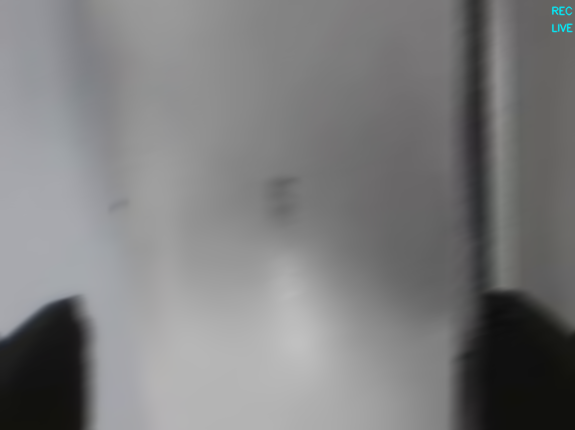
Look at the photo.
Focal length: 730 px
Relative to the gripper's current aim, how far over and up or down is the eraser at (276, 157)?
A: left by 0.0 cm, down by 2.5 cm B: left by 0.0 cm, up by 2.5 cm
B
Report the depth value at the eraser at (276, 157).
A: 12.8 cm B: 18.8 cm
A
